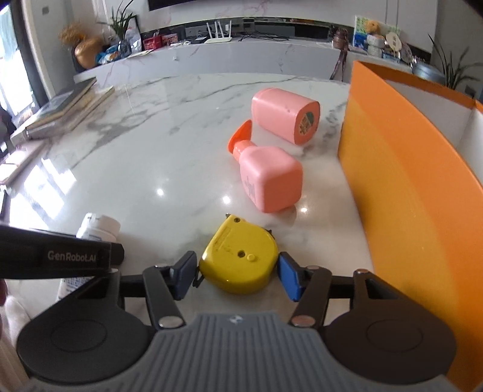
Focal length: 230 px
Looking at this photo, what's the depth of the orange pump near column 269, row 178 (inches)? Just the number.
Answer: 6.8
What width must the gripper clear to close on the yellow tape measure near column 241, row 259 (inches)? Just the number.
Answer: 1.7
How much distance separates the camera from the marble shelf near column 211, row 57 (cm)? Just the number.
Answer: 146.6
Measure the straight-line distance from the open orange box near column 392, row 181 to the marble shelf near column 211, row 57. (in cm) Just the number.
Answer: 175.3
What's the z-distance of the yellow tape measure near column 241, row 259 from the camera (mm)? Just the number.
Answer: 135
